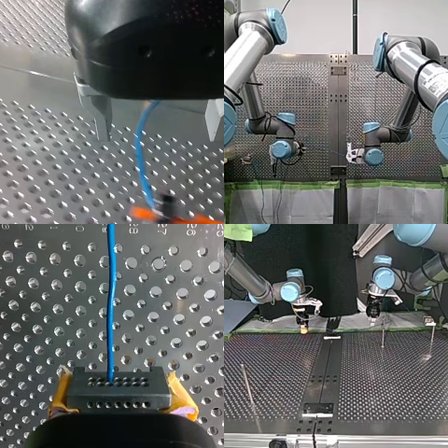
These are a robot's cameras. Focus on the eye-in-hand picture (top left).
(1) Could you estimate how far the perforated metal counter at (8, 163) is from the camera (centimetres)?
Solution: 28.9 cm
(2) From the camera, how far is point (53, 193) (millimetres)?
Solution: 271 mm
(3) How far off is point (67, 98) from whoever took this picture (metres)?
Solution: 0.380 m
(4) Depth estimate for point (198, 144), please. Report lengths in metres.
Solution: 0.346 m
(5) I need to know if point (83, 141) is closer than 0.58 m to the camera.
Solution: yes
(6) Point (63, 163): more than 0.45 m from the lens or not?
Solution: no
